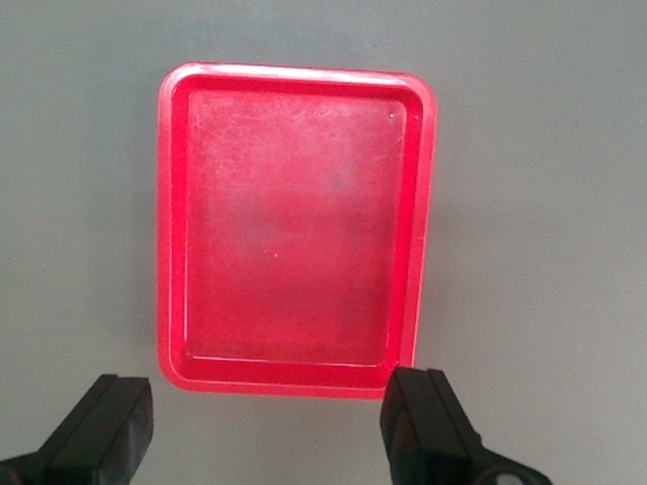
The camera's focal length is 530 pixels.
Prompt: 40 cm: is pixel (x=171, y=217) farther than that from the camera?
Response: yes

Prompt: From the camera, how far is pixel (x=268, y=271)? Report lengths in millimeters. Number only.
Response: 560

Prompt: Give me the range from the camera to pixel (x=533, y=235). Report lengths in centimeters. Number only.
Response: 56.1

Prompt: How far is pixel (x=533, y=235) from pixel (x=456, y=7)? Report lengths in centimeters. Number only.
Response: 24.4

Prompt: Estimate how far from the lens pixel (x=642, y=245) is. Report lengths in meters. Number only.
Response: 0.567

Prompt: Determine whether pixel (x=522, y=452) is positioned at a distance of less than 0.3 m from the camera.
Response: no

